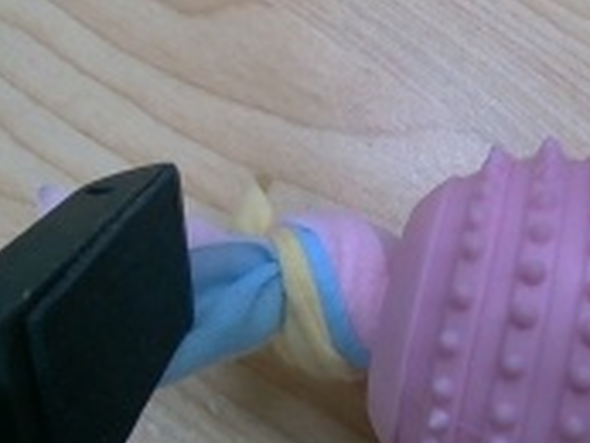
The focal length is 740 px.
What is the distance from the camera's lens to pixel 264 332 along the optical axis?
0.319 feet

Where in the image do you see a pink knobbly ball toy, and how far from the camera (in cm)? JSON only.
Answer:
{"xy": [574, 359], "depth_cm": 7.5}

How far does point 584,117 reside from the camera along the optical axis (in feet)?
0.473

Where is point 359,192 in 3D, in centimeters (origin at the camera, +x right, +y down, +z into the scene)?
(1.3, -0.6, 14.6)

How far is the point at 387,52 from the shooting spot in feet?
0.515

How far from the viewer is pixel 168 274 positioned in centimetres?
8.8

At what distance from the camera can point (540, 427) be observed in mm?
77

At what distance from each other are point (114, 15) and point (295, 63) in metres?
0.043

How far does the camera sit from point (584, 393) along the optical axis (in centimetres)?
7.5

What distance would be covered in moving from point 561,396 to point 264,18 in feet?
0.375

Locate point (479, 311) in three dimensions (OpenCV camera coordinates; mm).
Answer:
(20, 10, 79)

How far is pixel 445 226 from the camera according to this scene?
0.277ft

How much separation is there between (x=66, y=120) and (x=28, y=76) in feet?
0.048

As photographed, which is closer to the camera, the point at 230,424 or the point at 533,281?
the point at 533,281

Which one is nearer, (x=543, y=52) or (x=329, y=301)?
(x=329, y=301)

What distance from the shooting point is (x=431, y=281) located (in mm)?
83

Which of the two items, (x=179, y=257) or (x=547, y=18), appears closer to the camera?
(x=179, y=257)

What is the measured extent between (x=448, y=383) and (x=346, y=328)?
1.8 centimetres
